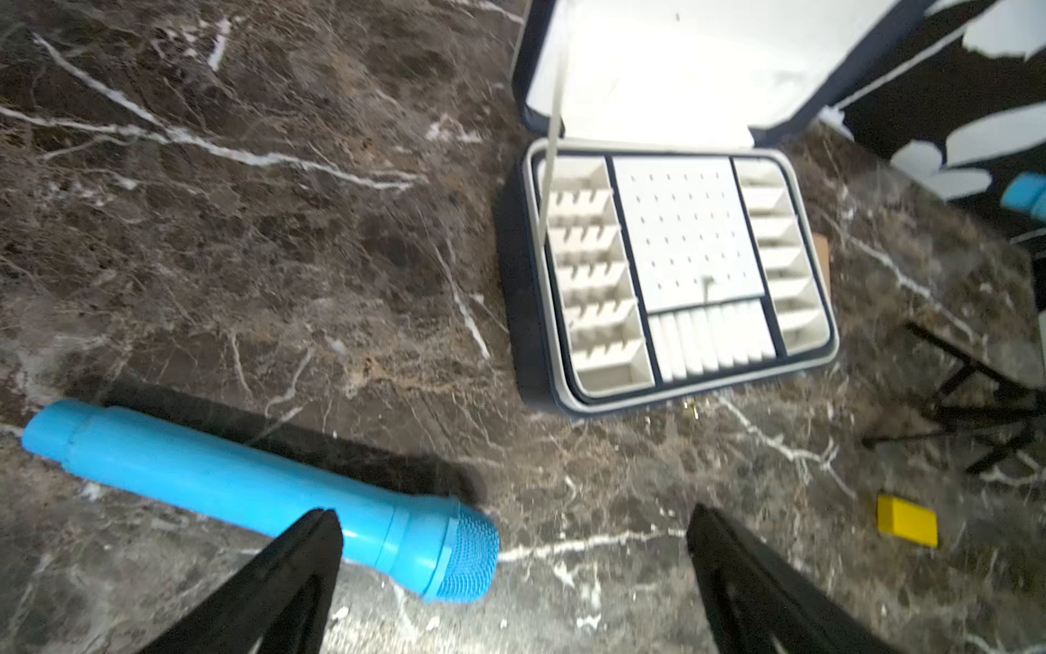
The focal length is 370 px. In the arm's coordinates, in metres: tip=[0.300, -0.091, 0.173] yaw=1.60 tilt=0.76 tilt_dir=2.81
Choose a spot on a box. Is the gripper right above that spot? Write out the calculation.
Box: at (662, 284)
Spot straight below the gripper: (436, 455)
Error right in the image: about 0.132 m
Error up in the image: about 0.101 m
Image right, in the arm's axes = (cos(yaw), sin(yaw)) = (cos(1.60), sin(1.60)) = (-0.029, 1.000)
Image up, in the arm's axes = (-sin(yaw), cos(yaw)) = (-1.000, -0.029)
Move = error right * image right + error up * image up = 0.132 * (-0.029, 1.000) + 0.101 * (-1.000, -0.029) = (-0.105, 0.129) m
Goal = tip + move = (0.300, -0.091) + (-0.105, 0.129) = (0.195, 0.038) m
Distance to move = sqrt((-0.105)^2 + 0.129^2) = 0.166 m
Lined up (within 0.02 m)? 0.166 >= 0.02, so no
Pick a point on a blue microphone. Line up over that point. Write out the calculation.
Blue microphone: at (423, 539)
Spot straight below the gripper: (436, 455)
Error right in the image: about -0.010 m
Error up in the image: about -0.035 m
Image right, in the arm's axes = (cos(yaw), sin(yaw)) = (cos(1.60), sin(1.60)) = (-0.029, 1.000)
Image up, in the arm's axes = (-sin(yaw), cos(yaw)) = (-1.000, -0.029)
Move = error right * image right + error up * image up = -0.010 * (-0.029, 1.000) + (-0.035) * (-1.000, -0.029) = (0.035, -0.009) m
Goal = tip + move = (0.300, -0.091) + (0.035, -0.009) = (0.335, -0.100) m
Distance to move = sqrt(0.035^2 + (-0.009)^2) = 0.036 m
Lined up before moving (within 0.02 m)? 0.036 >= 0.02, so no
